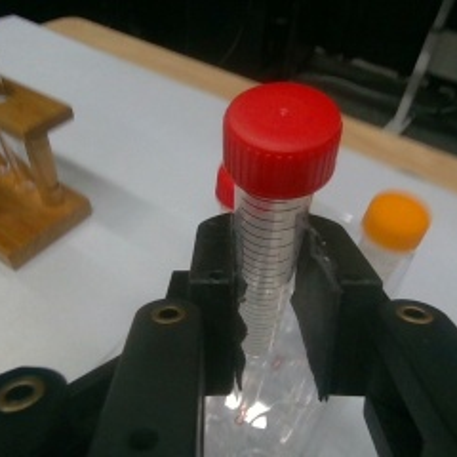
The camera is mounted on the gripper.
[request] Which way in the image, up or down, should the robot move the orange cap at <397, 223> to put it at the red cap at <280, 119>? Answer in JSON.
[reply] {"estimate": "up"}
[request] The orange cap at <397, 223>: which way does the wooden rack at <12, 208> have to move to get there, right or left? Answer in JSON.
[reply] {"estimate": "right"}
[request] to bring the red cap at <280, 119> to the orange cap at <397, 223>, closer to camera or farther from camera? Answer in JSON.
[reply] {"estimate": "farther"}
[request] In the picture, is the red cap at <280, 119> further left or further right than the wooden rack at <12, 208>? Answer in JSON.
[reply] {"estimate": "right"}
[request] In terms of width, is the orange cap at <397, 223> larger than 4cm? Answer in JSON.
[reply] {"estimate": false}
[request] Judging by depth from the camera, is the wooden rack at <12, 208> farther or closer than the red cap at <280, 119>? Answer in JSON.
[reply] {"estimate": "farther"}
